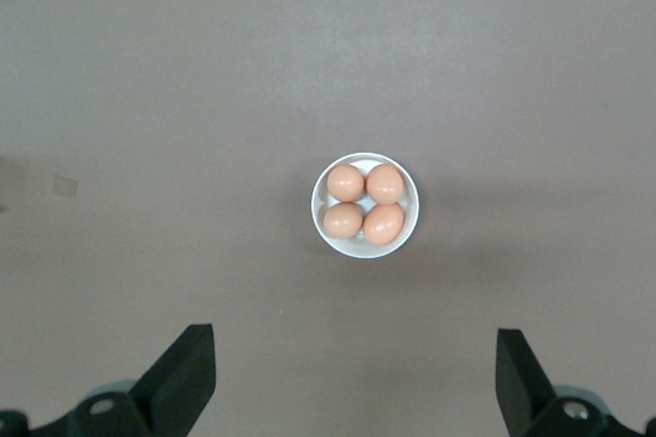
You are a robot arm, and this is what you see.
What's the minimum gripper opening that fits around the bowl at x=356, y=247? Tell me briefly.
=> 12.0 cm or so.
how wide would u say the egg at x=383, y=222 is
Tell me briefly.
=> Around 4.4 cm across.
